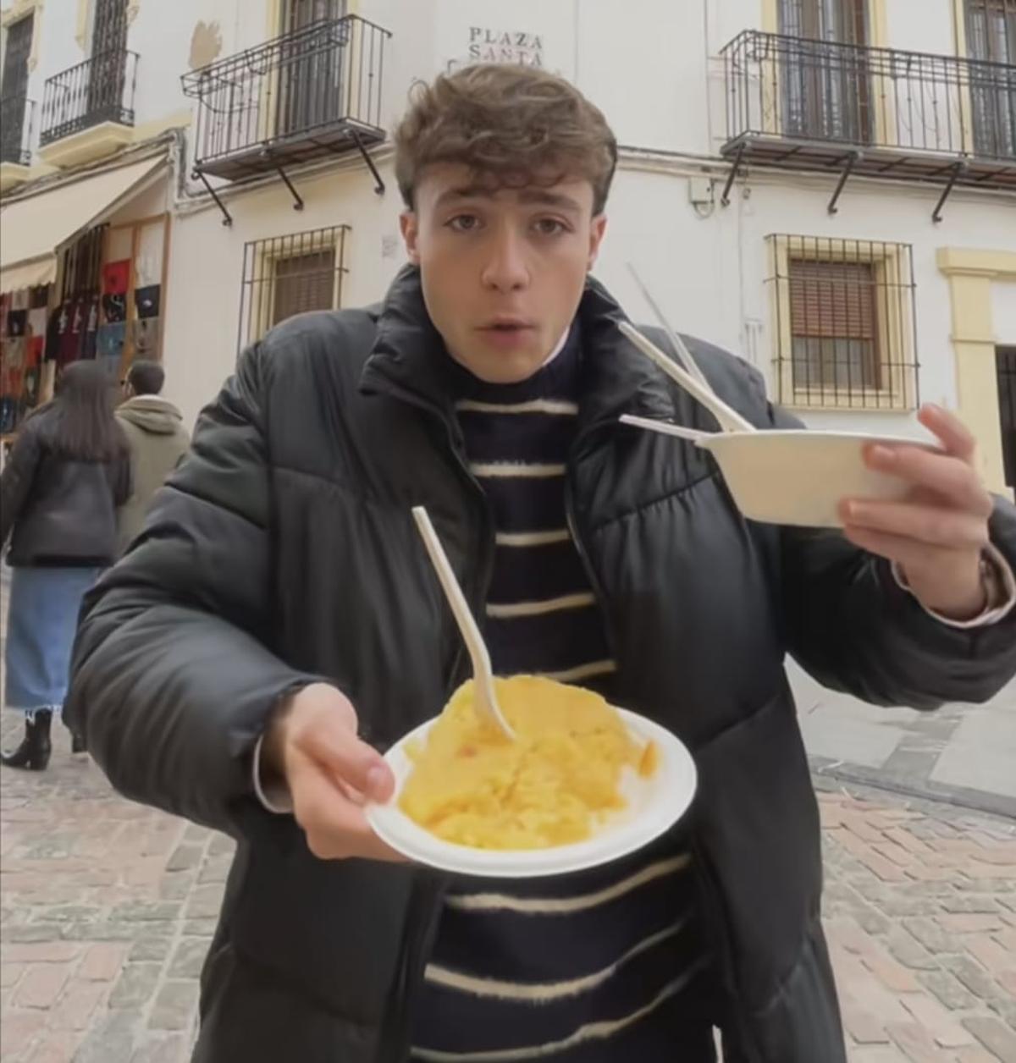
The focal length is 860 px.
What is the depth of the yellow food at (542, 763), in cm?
63.5
